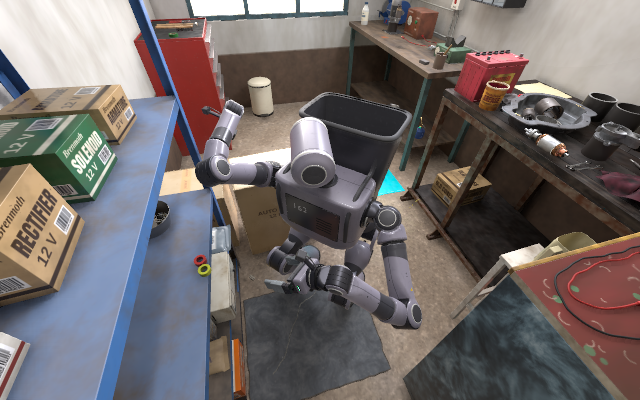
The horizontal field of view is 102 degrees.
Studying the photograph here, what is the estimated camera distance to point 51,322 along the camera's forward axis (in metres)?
0.377

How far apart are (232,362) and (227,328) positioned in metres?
0.126

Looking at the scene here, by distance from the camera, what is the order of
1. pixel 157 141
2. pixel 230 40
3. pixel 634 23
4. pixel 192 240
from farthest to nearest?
pixel 230 40 → pixel 634 23 → pixel 192 240 → pixel 157 141

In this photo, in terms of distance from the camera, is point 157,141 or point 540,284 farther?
point 157,141

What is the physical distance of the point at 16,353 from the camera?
0.335 meters

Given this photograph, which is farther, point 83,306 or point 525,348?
point 525,348

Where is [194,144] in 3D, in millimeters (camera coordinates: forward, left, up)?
(1036, 493, 218)

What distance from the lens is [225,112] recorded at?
3.017ft

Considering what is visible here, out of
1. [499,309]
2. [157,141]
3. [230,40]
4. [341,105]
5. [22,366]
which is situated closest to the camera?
[22,366]

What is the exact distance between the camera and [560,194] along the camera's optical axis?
5.411 feet

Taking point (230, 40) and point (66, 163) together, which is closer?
point (66, 163)

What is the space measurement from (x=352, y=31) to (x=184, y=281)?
300.4 centimetres

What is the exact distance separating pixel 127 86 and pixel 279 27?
1764 mm

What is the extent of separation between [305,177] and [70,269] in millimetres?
525

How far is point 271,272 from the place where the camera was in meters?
1.656

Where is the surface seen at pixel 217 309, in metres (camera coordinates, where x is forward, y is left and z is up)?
(1.021, 0.397, -0.424)

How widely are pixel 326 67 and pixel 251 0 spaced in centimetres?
101.6

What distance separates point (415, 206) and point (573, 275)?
1.553 metres

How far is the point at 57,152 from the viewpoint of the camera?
46.9 centimetres

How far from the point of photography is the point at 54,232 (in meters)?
0.427

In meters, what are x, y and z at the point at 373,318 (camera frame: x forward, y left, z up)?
(1.465, -0.297, -0.658)

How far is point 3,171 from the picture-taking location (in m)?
0.395

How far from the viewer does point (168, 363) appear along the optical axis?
720mm
